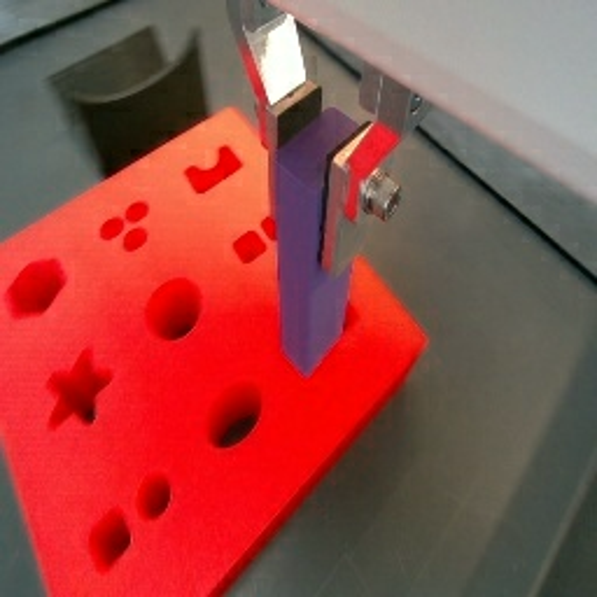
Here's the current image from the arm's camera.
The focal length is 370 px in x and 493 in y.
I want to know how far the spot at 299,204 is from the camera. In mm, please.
Relative to the camera, the spot at 299,204 sits at a depth of 127 mm.
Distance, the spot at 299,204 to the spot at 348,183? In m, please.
Between the spot at 299,204 and the spot at 348,183, the distance is 0.025 m.
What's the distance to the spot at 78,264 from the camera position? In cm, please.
The range from the camera to the spot at 78,264 is 25.1 cm.
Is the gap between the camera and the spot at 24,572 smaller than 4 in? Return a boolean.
false
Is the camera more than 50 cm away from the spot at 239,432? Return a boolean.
false
